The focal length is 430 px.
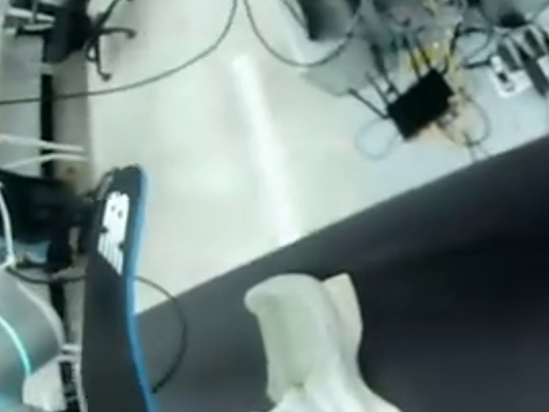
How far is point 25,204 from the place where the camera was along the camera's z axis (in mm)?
1992

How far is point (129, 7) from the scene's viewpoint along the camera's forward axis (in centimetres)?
272.4

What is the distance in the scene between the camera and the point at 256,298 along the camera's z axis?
1.477 feet

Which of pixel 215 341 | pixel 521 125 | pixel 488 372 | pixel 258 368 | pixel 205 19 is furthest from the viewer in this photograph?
pixel 205 19

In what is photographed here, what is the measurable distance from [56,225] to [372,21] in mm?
1927

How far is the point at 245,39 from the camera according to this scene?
186.7 cm

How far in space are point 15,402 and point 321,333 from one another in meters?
0.382

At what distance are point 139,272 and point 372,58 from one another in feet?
5.567

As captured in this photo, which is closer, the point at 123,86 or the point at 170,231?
the point at 170,231

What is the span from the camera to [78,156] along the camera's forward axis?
292.8 centimetres

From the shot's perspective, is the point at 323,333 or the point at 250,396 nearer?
the point at 323,333

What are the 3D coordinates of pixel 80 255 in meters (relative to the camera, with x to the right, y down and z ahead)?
(-1.286, 0.309, 2.654)

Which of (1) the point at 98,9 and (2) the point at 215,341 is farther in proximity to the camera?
(1) the point at 98,9

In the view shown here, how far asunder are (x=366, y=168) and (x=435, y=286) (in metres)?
0.870

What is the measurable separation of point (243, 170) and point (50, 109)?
2.705 meters

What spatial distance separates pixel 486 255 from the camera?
0.394 m

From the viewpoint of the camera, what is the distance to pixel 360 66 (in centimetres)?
113.8

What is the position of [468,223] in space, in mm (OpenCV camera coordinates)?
(199, 11, 412)

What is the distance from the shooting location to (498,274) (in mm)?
382

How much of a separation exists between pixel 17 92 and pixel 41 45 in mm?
665

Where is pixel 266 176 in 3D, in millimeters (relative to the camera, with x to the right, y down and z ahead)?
(-31, -116, 1692)

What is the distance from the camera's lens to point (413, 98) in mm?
1142

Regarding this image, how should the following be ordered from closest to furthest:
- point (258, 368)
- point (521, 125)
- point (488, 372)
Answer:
point (488, 372) < point (258, 368) < point (521, 125)
